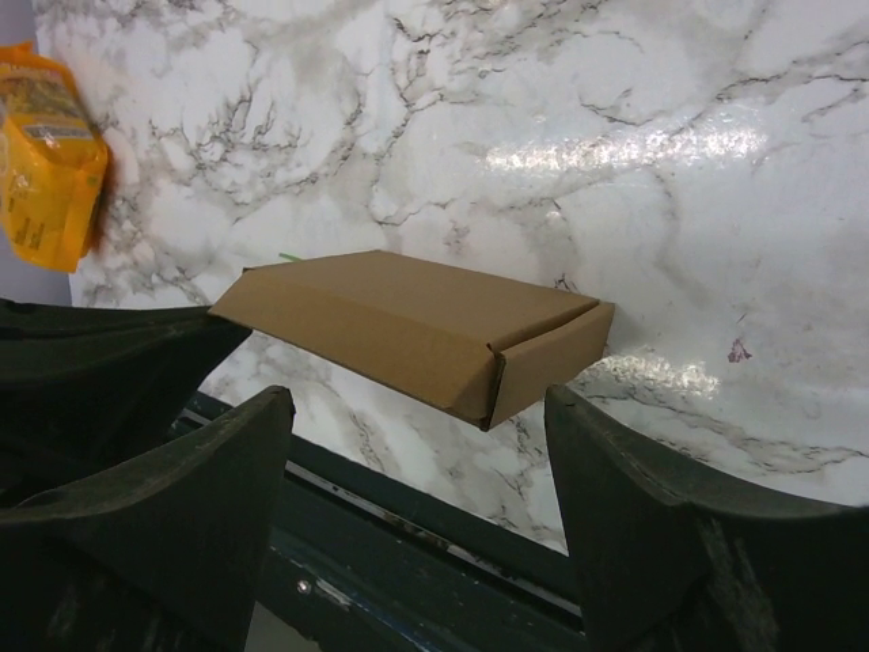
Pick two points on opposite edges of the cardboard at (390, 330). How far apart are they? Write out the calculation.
Real span ~ 14.5 cm
Edge pixels: (225, 294), (578, 372)
Apparent span = sqrt((578 - 225)**2 + (372 - 294)**2) = 362 px
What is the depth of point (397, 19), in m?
0.258
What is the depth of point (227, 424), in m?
0.113
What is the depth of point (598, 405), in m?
0.224
